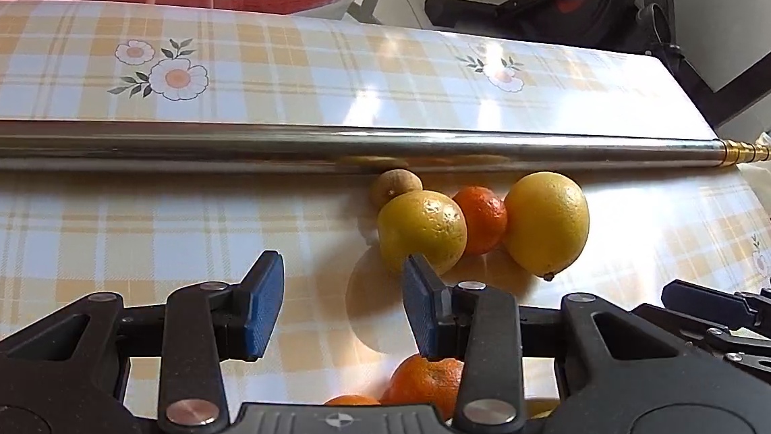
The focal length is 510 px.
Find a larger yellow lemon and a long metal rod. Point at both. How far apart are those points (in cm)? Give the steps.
Larger yellow lemon: pixel (419, 222), depth ≈ 23.9 cm
Long metal rod: pixel (44, 146), depth ≈ 22.3 cm
Difference across the image ≈ 19.0 cm
Depth difference = 23.9 − 22.3 = 1.6 cm
Straight-line distance = √(difference across the image² + depth difference²) = √(19.0² + 1.6²) = 19.1 cm
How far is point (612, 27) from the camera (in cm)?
104.1
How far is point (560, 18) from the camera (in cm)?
118.5
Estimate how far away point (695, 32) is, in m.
1.06
